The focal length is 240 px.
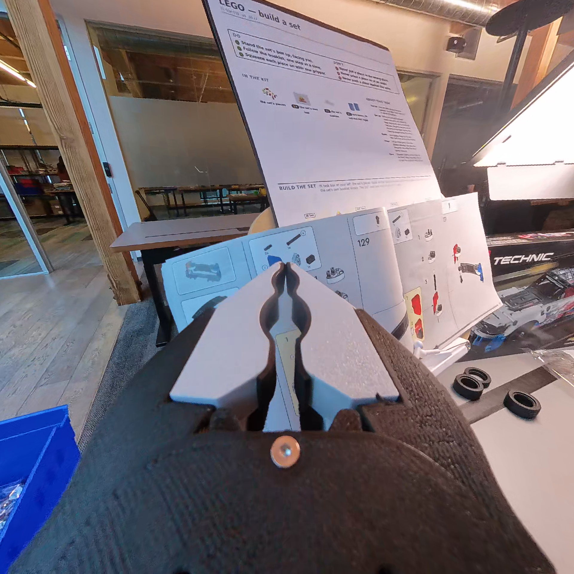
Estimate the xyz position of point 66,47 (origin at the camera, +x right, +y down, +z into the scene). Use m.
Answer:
(-2.104, -2.284, 2.302)

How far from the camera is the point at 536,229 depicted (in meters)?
0.453

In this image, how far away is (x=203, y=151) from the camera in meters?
3.203

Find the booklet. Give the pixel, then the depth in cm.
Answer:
[326,264], 21.1 cm

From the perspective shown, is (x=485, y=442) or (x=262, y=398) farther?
(x=485, y=442)

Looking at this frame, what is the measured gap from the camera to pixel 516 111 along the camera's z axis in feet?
1.079

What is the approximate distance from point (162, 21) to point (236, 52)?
11.373 ft

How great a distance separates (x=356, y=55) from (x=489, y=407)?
1.945 ft

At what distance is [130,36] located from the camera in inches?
100.31

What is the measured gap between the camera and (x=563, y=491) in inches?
12.33

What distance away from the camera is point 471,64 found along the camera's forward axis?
11.855 feet

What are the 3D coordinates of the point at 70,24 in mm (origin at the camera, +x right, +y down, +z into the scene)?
(-2009, -2440, 2237)

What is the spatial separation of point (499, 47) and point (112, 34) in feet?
16.980

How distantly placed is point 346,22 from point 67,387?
4.348 m

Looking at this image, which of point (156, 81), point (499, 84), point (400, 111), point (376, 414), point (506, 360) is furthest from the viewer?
point (499, 84)

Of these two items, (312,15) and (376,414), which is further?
(312,15)

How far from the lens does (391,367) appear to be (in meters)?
0.073

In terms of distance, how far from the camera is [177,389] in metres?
0.066
